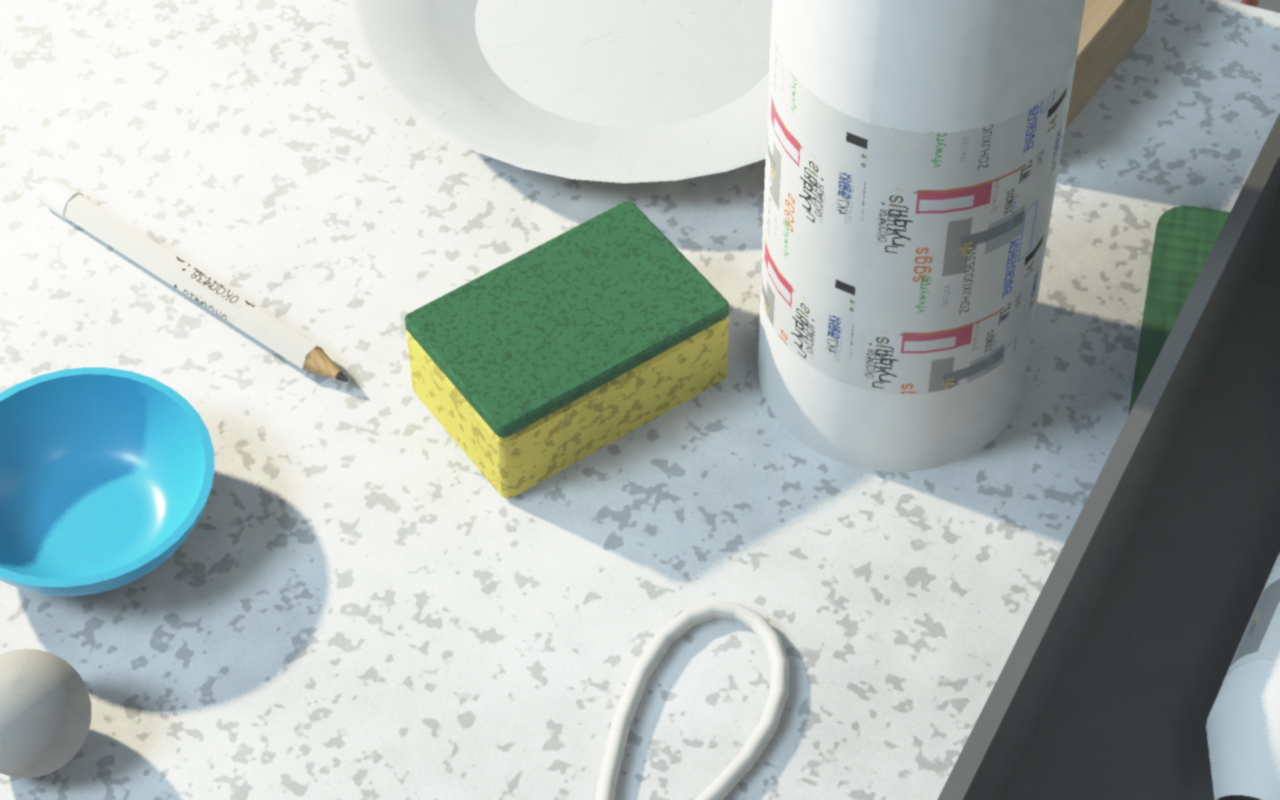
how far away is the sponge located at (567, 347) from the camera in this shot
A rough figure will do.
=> Seen from the camera, the sponge located at (567, 347) lies at a depth of 86 cm.
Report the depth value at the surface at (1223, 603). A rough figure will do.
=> The surface at (1223, 603) lies at roughly 84 cm from the camera.
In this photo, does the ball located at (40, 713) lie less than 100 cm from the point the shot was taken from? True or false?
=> true
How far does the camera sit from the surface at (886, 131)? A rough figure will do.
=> The image puts the surface at (886, 131) at a depth of 76 cm.
